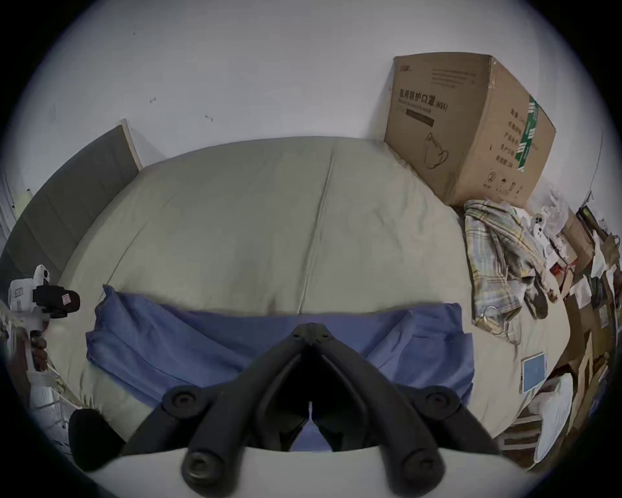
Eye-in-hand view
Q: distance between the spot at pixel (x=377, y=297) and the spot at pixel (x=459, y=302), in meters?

roughly 0.171 m

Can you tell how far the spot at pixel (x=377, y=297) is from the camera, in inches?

10.7 in from the camera.

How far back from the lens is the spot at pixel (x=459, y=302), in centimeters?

26.0 cm.

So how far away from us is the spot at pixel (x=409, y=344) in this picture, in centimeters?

Somewhere near 21.6 cm.

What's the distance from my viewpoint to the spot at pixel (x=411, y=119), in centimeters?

56.3 cm or so.

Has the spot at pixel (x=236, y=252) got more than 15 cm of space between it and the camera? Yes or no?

yes

